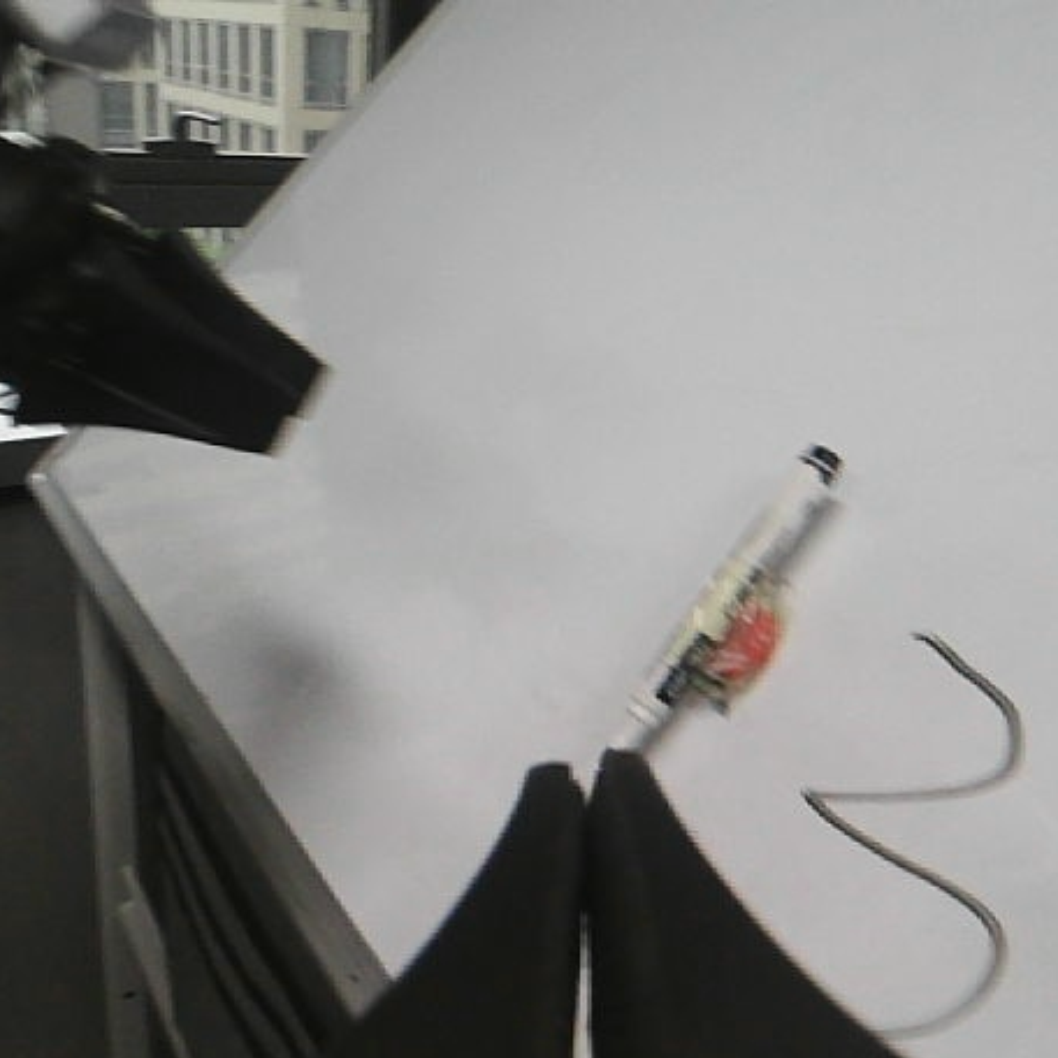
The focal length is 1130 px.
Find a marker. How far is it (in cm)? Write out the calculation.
Location: (722, 643)
Edge pixels: (706, 588), (778, 635)
Size in the image = sqrt((778 - 706)**2 + (635 - 588)**2) = 86 px
True size ~ 3.1 cm
Depth = focal length * true size / size in the image = 1130 * 3.1 / 86 = 40.7 cm
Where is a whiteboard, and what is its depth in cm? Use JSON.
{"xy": [620, 254], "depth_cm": 57.1}
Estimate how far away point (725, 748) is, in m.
0.40
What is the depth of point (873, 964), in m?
0.33
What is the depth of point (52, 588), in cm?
96.8
